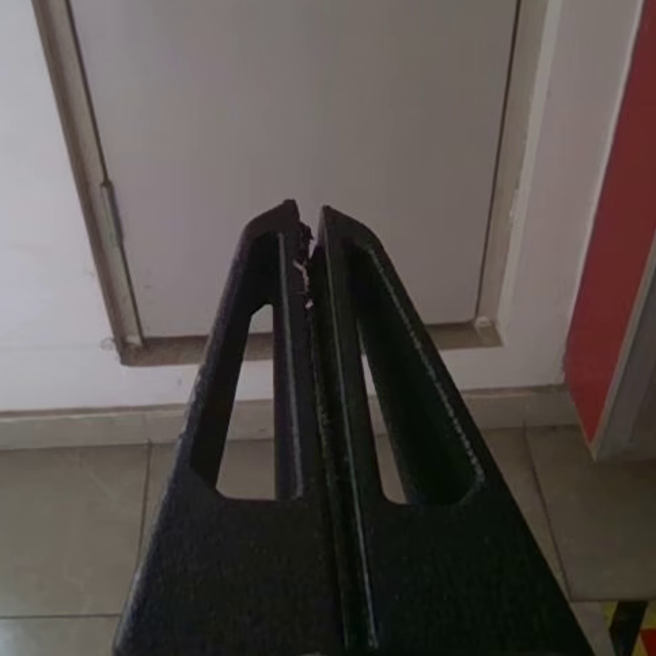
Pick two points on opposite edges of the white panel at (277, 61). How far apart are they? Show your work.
True size ≈ 50.4 cm
Opposite edges: (76, 61), (509, 61)
Size in the image = 509 - 76 = 433 px
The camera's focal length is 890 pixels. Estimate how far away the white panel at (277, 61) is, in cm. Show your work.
Distance from the camera = focal length × true size / size in the image = 890 × 50.4 / 433 = 103.6 cm
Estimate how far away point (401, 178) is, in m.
1.14
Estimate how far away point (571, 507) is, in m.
1.28
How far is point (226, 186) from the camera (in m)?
1.15
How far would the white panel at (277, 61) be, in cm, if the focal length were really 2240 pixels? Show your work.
Distance from the camera = focal length × true size / size in the image = 2240 × 50.4 / 433 = 260.7 cm
